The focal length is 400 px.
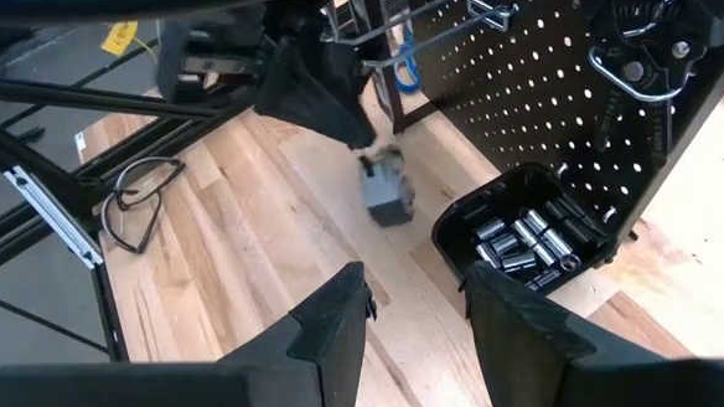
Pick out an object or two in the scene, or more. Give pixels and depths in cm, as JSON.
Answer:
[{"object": "small black box", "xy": [525, 238], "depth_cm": 33.8}]

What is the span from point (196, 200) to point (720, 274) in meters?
0.60

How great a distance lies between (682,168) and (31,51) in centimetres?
369.0

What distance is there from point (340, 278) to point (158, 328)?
462mm

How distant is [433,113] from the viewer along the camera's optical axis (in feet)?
1.76

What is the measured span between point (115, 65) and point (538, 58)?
2.78 meters

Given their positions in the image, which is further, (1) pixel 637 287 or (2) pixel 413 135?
(2) pixel 413 135

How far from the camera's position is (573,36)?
248 millimetres

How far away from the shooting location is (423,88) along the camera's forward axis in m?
0.54

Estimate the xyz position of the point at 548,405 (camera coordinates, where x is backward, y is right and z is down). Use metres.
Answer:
(-0.062, 0.030, 0.032)

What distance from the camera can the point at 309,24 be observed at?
280 millimetres

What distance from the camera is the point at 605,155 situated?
0.891ft

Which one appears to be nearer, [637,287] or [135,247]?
[637,287]

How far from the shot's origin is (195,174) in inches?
23.42

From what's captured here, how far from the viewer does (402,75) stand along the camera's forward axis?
22.96 inches

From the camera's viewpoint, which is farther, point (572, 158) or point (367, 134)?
point (572, 158)

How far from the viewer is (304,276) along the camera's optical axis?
459 millimetres

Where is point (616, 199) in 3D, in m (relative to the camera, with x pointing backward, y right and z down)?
(-0.282, 0.186, -0.003)
